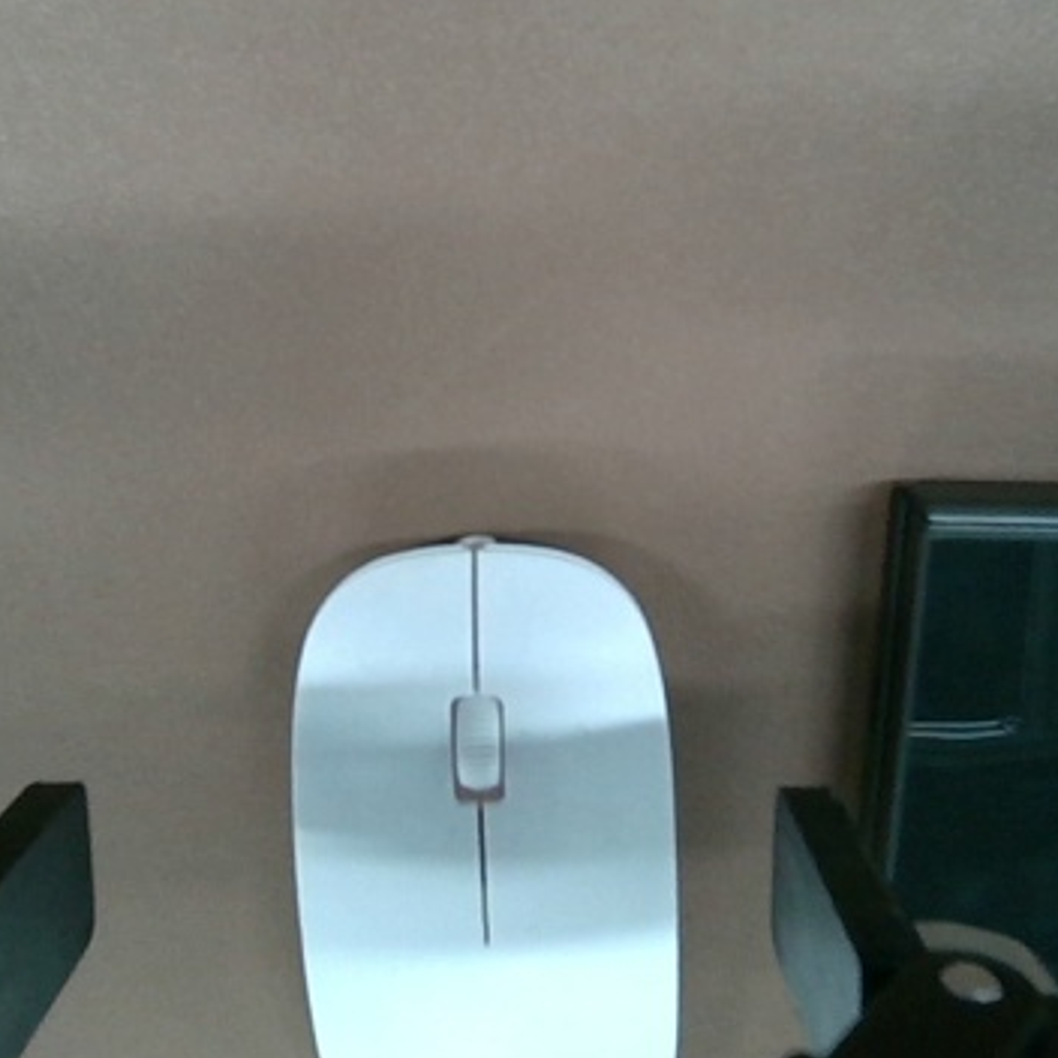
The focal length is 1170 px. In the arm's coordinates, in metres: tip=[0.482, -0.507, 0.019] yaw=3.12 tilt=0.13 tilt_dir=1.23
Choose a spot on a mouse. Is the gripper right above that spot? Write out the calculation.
Mouse: at (479, 746)
Going straight down, the gripper lands at: (437, 825)
Offset right in the image: about 0.006 m
Offset up in the image: about 0.012 m
Image right, in the arm's axes = (cos(yaw), sin(yaw)) = (cos(3.12), sin(3.12)) = (-1.000, 0.022)
Image up, in the arm's axes = (-sin(yaw), cos(yaw)) = (-0.022, -1.000)
Move = offset right * image right + offset up * image up = 0.006 * (-1.000, 0.022) + 0.012 * (-0.022, -1.000) = (-0.006, -0.012) m
Target = tip + move = (0.482, -0.507) + (-0.006, -0.012) = (0.476, -0.519) m
Distance to move = sqrt((-0.006)^2 + (-0.012)^2) = 0.013 m
Lined up (within 0.02 m)? 0.013 < 0.02, so yes
